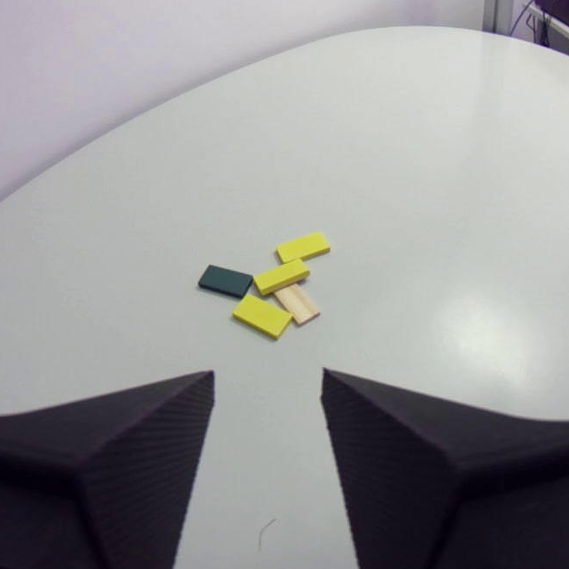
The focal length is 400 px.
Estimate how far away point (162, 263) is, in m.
0.351
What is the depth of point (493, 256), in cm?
30.0
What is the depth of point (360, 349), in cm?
26.9
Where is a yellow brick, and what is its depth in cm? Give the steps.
Pixel: (252, 311)
Opposite edges: (238, 303), (286, 327)
Apparent size = √((286 - 238)² + (327 - 303)²) = 54 px
Physical size ≈ 4.1 cm
Distance = focal length × physical size / apparent size = 400 × 4.1 / 54 = 30.4 cm
